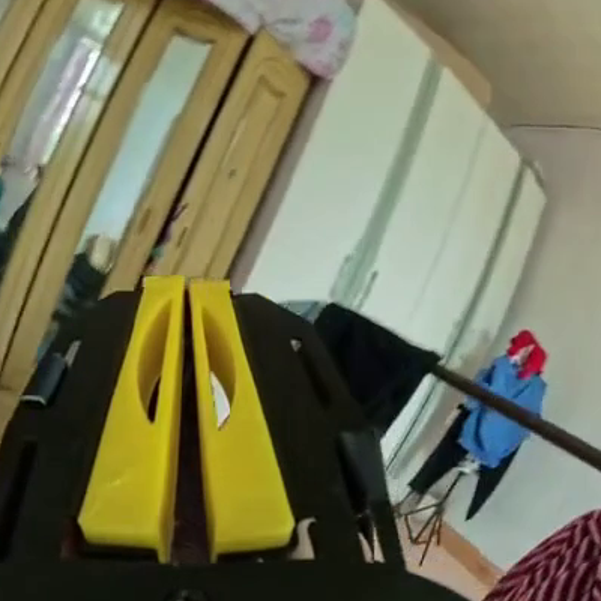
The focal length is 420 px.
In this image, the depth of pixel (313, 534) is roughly 0.065 m.
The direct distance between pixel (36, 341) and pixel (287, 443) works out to 1.469 m.
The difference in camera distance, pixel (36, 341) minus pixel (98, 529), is 1.189 m.
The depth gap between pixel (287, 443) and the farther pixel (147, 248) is 1.296 m.
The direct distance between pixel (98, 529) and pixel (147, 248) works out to 1.421 m.
